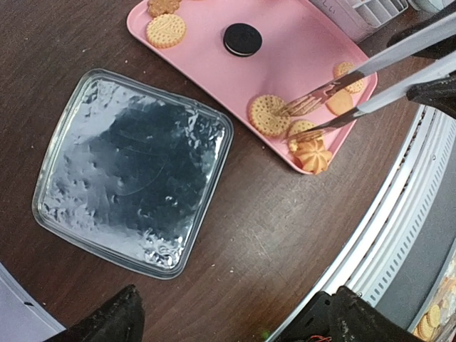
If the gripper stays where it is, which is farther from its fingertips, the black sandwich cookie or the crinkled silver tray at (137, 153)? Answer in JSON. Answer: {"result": "black sandwich cookie"}
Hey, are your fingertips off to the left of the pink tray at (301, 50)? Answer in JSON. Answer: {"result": true}
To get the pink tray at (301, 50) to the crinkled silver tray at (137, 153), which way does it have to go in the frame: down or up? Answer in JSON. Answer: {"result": "down"}
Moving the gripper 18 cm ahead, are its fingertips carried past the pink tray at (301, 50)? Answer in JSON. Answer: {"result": false}
